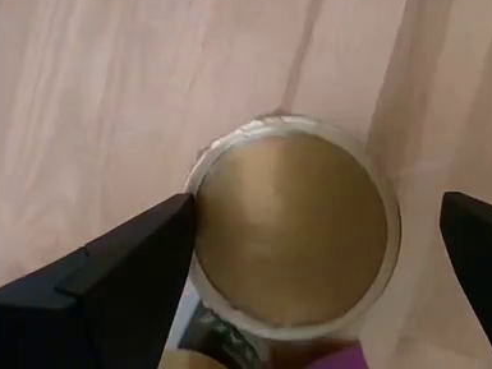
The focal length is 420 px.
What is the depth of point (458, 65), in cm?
20.8
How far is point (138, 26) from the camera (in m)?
0.214
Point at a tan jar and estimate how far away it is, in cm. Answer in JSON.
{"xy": [290, 229], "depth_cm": 10.9}
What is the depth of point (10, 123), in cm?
22.2
